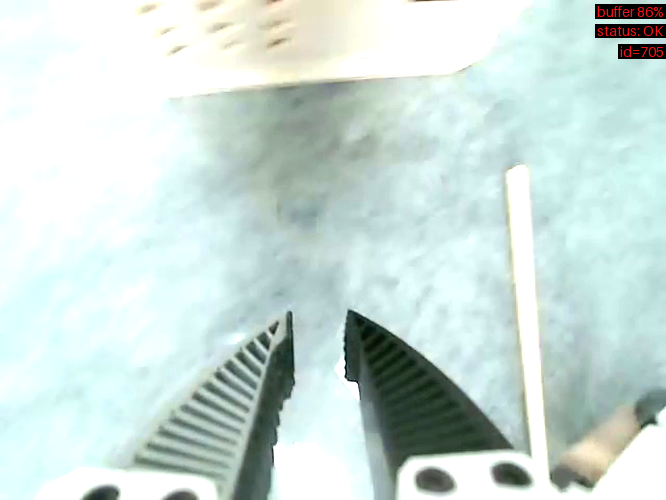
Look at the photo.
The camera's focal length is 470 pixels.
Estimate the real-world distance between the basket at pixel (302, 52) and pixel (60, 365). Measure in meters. 0.156
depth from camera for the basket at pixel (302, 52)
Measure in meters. 0.177
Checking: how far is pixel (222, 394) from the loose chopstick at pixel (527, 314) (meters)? 0.145
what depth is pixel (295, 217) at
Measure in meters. 0.192
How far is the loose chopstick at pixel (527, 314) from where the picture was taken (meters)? 0.198
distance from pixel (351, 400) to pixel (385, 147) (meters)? 0.106
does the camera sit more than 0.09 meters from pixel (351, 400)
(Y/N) Y.
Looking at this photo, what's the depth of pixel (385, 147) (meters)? 0.192
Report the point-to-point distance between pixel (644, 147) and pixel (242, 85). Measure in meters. 0.169
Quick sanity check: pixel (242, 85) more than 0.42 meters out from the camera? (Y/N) N.
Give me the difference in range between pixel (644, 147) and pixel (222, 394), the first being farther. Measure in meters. 0.101
